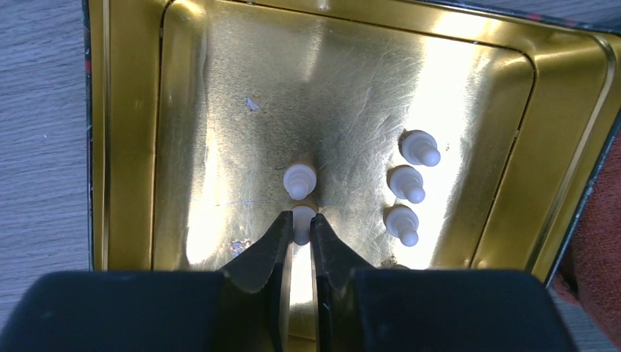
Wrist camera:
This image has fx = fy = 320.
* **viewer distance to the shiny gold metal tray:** 5.9 inches
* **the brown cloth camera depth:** 5.0 inches
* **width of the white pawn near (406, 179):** 0.6 inches
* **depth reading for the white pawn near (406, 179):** 5.8 inches
